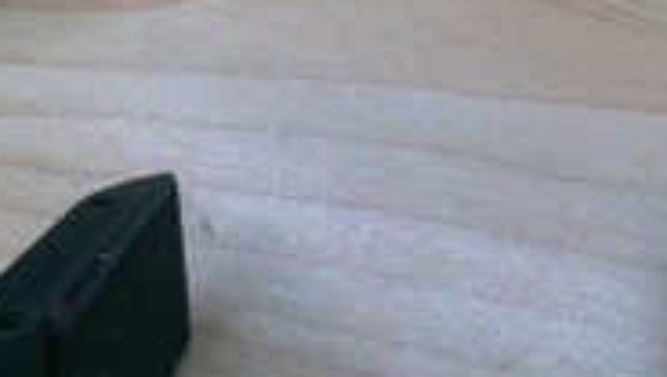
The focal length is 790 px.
estimated depth of the point at (x=639, y=183) ... 11.0 centimetres
camera depth of the point at (x=636, y=375) ... 9.8 centimetres
depth reading for the point at (x=418, y=41) ... 12.5 centimetres
depth at the point at (x=371, y=135) ... 11.7 centimetres
